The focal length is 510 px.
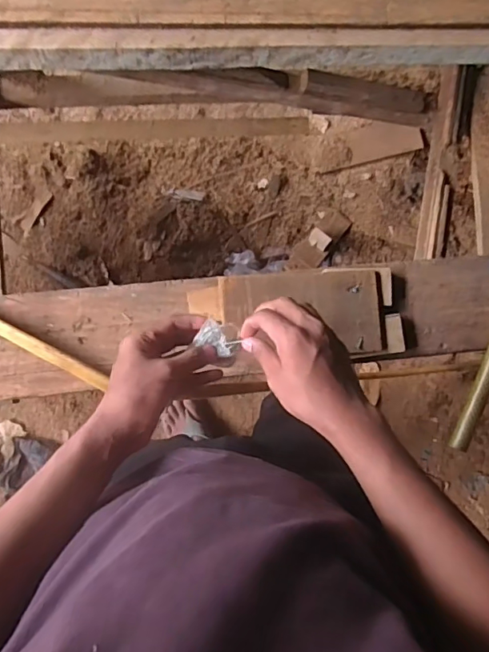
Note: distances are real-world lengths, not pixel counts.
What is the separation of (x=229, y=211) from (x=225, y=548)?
117.9 centimetres

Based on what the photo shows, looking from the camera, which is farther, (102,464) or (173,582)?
(102,464)

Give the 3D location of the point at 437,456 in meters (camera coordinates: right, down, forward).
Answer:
(0.555, 0.377, 1.397)

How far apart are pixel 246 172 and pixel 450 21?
72.5cm

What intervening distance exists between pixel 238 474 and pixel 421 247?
717mm

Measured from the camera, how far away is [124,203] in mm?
1418

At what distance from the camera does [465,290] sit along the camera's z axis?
0.710 m

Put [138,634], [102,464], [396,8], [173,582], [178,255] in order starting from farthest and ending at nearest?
[178,255], [396,8], [102,464], [173,582], [138,634]

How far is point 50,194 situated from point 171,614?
1.320 metres

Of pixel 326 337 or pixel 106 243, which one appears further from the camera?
pixel 106 243

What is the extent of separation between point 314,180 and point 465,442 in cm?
93.4

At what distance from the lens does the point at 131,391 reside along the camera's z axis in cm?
46.8

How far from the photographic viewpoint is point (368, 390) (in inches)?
55.13

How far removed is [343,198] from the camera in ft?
4.628

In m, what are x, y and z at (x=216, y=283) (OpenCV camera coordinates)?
(-0.037, -0.055, 0.698)

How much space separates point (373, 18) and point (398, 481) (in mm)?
662

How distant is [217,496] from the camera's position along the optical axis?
0.382 m

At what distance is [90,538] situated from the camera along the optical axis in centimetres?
38.6

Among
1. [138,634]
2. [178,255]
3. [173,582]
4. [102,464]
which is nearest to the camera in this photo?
[138,634]

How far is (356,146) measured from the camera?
1.417 meters

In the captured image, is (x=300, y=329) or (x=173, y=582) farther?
(x=300, y=329)

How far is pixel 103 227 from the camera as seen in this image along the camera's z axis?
1.401 m

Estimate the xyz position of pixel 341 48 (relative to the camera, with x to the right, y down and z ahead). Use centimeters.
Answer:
(14.4, -40.4, 77.1)
